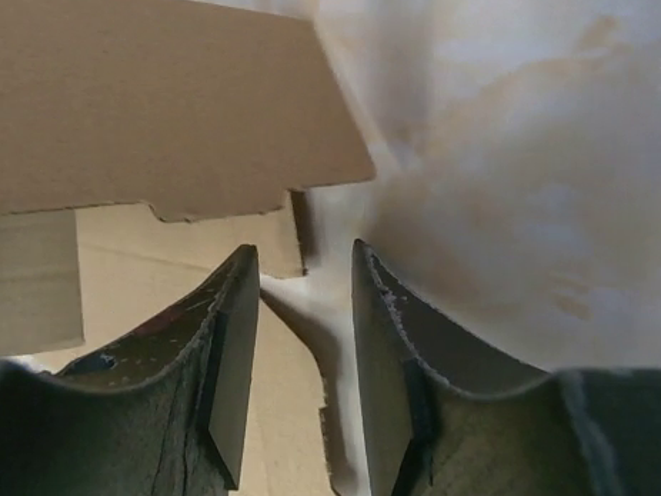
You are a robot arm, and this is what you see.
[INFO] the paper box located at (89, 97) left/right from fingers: 3.6 centimetres left
